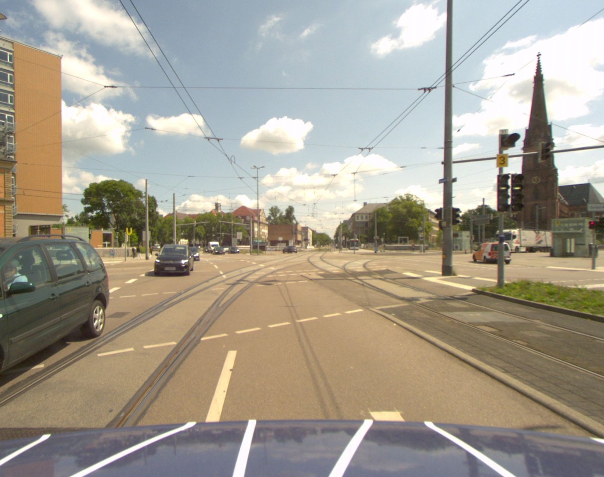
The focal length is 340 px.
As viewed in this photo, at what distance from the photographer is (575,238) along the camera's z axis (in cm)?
4201

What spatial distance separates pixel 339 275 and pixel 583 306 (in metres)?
11.6

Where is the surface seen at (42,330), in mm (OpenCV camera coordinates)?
(-3226, 1142, 3812)

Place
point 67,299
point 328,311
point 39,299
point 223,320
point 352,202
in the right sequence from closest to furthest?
point 39,299, point 67,299, point 223,320, point 328,311, point 352,202

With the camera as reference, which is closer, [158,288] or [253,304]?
[253,304]

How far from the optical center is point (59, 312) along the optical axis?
418cm

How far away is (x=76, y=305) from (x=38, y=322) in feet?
3.21

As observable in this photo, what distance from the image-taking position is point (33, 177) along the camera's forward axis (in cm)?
5626

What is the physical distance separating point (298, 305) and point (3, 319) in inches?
286

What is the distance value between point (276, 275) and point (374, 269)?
820 centimetres

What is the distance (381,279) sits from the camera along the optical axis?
17.8 metres

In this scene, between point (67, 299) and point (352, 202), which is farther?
point (352, 202)

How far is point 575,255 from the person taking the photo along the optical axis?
41.9 metres

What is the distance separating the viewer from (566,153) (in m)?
17.9

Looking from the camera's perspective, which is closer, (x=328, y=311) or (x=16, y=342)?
(x=16, y=342)

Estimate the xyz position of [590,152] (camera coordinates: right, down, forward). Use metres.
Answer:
(12.86, -3.87, 17.92)

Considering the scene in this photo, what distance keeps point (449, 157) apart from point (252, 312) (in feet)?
42.2

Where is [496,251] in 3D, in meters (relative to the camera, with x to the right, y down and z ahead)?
(15.28, 1.12, 30.27)

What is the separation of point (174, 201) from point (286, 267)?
3730cm

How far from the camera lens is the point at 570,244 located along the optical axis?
4442 cm

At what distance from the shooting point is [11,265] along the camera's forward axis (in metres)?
3.55

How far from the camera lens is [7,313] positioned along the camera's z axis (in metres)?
3.24

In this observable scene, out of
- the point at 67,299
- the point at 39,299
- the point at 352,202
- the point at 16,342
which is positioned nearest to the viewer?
the point at 16,342
